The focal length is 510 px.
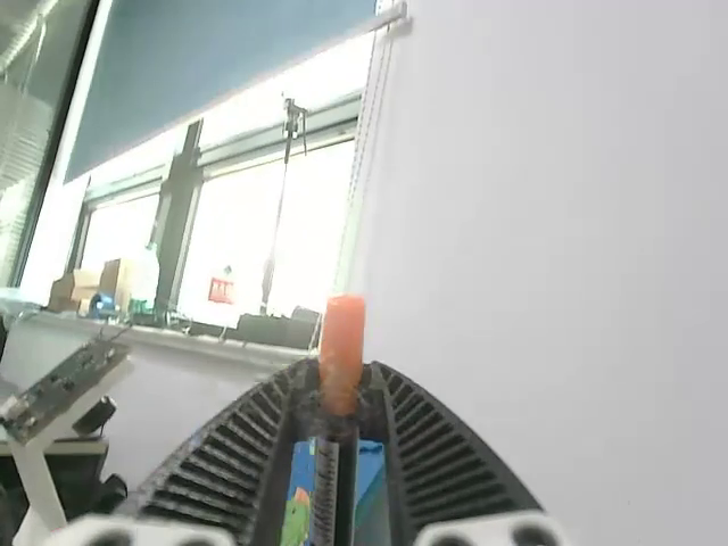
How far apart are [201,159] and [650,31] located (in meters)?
1.260

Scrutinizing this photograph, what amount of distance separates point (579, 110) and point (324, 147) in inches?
24.22

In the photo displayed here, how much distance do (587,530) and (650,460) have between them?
0.088 m

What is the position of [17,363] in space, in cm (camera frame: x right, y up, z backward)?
(-132.3, -33.2, -190.1)

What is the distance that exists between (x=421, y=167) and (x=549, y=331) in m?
0.300

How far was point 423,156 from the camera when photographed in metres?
0.719

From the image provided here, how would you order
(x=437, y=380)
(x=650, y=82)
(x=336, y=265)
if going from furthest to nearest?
1. (x=336, y=265)
2. (x=437, y=380)
3. (x=650, y=82)

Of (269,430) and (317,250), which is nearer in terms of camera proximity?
(269,430)

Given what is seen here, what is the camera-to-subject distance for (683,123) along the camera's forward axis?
0.491 metres

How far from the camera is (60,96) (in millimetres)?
2088

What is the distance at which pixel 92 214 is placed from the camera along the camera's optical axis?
213.6cm

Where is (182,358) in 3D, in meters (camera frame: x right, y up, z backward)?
(-0.403, -0.178, -1.078)

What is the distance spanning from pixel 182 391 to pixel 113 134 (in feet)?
3.260

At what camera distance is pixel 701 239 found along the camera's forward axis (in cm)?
46.1

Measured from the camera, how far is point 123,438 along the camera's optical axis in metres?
1.193

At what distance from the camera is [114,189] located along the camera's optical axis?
1.968 meters

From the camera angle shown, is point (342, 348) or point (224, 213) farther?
point (224, 213)

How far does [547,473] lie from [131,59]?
5.718ft

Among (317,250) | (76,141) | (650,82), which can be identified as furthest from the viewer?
(76,141)

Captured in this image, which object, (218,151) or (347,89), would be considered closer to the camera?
(347,89)

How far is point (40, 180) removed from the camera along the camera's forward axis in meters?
2.074

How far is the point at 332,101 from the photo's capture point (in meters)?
1.086

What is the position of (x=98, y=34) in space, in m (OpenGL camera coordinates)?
(-1.084, 0.939, -2.015)
